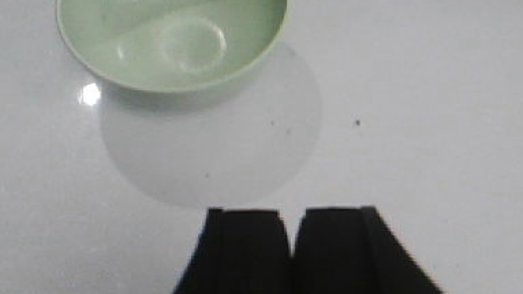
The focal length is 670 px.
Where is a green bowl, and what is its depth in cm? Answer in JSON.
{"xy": [172, 7], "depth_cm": 46.3}
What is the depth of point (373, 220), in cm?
10.9
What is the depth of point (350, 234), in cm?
10.6
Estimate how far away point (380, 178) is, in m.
0.40
